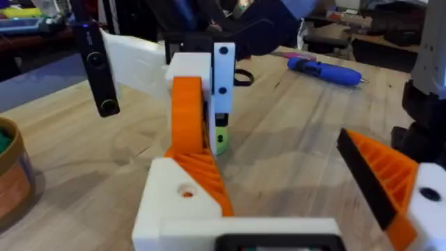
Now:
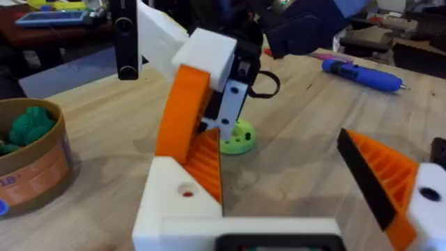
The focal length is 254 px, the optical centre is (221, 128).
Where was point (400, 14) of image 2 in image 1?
[356, 12]
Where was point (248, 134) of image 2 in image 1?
[220, 136]
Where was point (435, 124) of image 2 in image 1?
[393, 113]
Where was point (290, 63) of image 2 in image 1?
[257, 62]
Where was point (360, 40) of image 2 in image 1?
[322, 37]
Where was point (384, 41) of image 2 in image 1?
[343, 37]
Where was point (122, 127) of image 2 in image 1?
[90, 138]
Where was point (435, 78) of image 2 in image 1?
[390, 70]
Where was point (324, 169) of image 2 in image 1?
[296, 164]
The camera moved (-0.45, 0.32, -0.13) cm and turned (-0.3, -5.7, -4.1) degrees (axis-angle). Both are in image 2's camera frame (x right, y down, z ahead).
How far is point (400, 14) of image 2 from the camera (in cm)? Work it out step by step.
In image 1: (356, 12)
Lens distortion: small
With the camera's turn undone = (356, 12) rotated by (0.3, 5.7, 4.1) degrees = (399, 15)
Parallax in x = 399 - 400 = -1 px, too small to triangulate
Estimated depth ≈ 194.3 cm
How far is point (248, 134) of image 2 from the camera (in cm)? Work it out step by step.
In image 1: (220, 136)
Lens distortion: small
With the camera's turn undone = (220, 136) rotated by (0.3, 5.7, 4.1) degrees = (245, 136)
Parallax in x = 245 - 248 = -3 px, too small to triangulate
Estimated depth ≈ 45.7 cm
